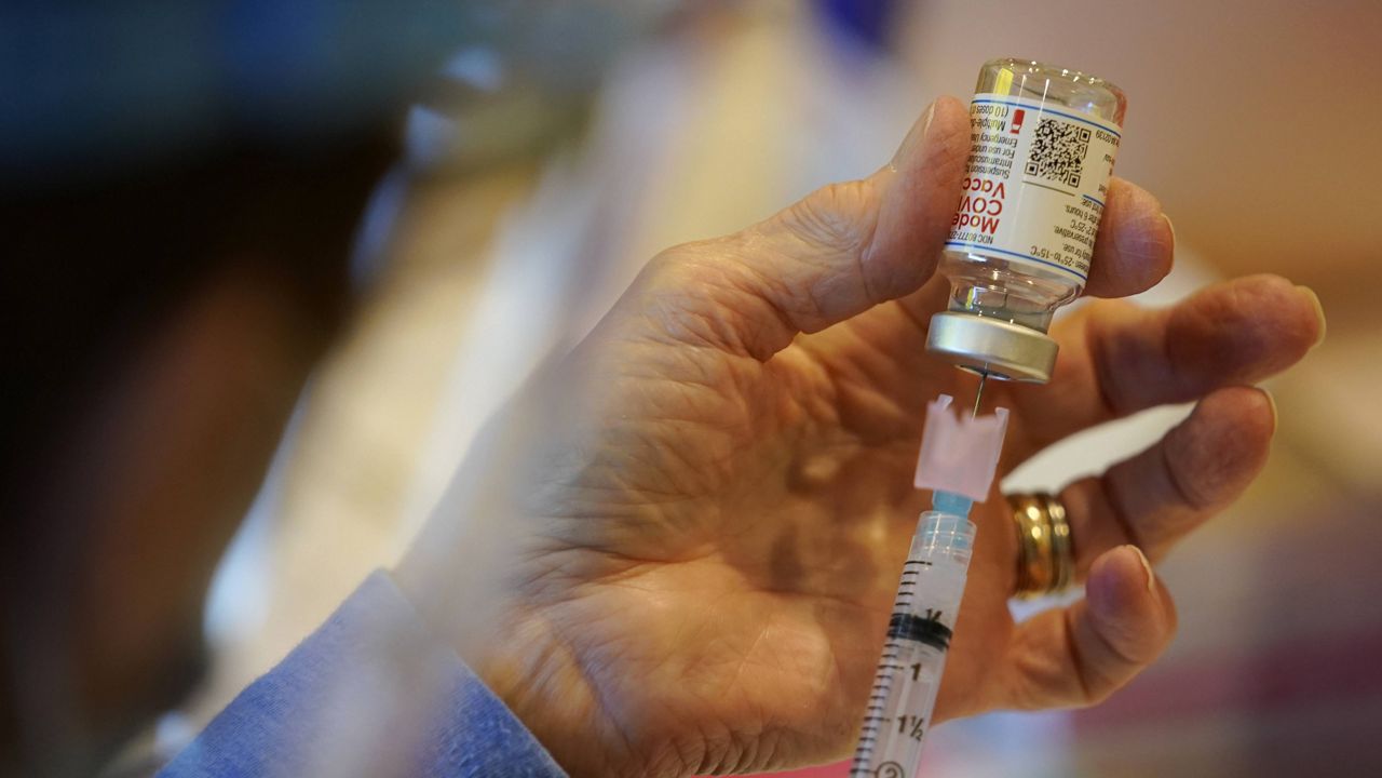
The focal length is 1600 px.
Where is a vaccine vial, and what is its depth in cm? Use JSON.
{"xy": [1026, 213], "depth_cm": 23.1}
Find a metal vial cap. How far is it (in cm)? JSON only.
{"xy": [992, 346], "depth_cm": 23.7}
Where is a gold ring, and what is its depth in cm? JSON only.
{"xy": [1042, 545], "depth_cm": 30.1}
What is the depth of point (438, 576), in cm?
26.9
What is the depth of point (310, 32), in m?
0.33
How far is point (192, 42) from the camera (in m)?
0.31
